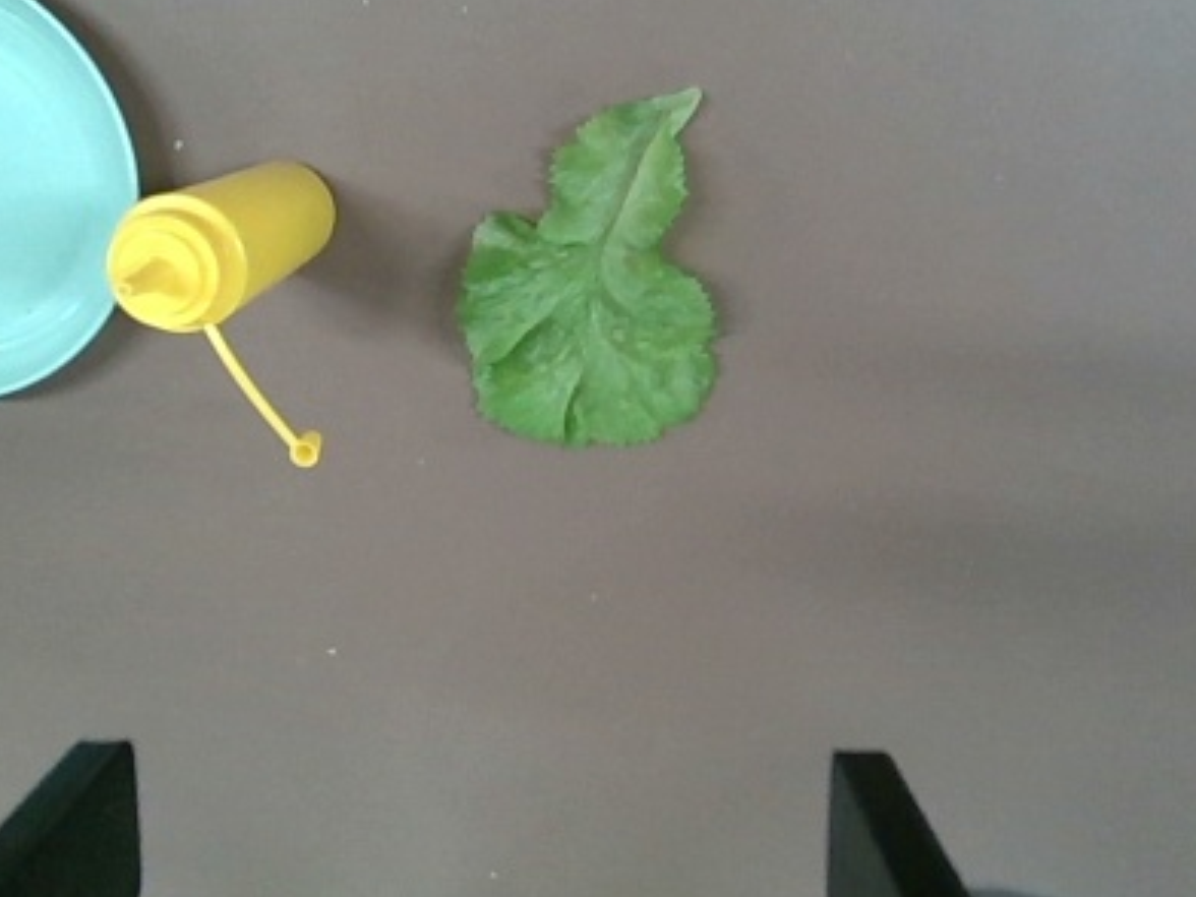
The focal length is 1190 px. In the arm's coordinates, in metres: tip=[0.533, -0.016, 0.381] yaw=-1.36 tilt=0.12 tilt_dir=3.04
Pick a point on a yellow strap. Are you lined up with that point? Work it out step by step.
Yellow strap: pixel (303, 446)
Where the gripper would land: (570, 286)
Offset right in the picture ≈ -0.091 m
Offset up in the picture ≈ -0.036 m
Picture right, in the arm's axes = (cos(yaw), sin(yaw)) = (cos(-1.36), sin(-1.36)) = (0.209, -0.978)
Picture up, in the arm's axes = (-sin(yaw), cos(yaw)) = (0.978, 0.209)
Move = offset right * picture right + offset up * picture up = -0.091 * (0.209, -0.978) + (-0.036) * (0.978, 0.209) = (-0.054, 0.081) m
New position = tip + move = (0.533, -0.016) + (-0.054, 0.081) = (0.479, 0.065) m
Length of the move = sqrt((-0.054)^2 + 0.081^2) = 0.097 m
Lined up (within 0.02 m)? 0.097 >= 0.02, so no
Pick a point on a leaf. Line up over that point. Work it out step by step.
Leaf: pixel (587, 334)
Where the gripper would land: (570, 286)
Offset right in the picture ≈ 0.007 m
Offset up in the picture ≈ -0.023 m
Picture right, in the arm's axes = (cos(yaw), sin(yaw)) = (cos(-1.36), sin(-1.36)) = (0.209, -0.978)
Picture up, in the arm's axes = (-sin(yaw), cos(yaw)) = (0.978, 0.209)
Move = offset right * picture right + offset up * picture up = 0.007 * (0.209, -0.978) + (-0.023) * (0.978, 0.209) = (-0.021, -0.012) m
New position = tip + move = (0.533, -0.016) + (-0.021, -0.012) = (0.512, -0.028) m
Length of the move = sqrt((-0.021)^2 + (-0.012)^2) = 0.024 m
Lined up to begin with (within 0.02 m)? 0.024 >= 0.02, so no
